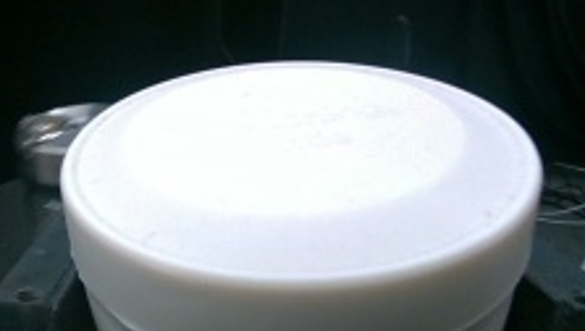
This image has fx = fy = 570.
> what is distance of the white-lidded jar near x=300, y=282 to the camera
about 0.05 metres
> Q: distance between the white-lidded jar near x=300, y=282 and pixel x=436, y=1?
about 2.13 metres
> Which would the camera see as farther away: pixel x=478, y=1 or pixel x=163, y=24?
pixel x=478, y=1
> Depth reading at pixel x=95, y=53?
about 1.14 metres
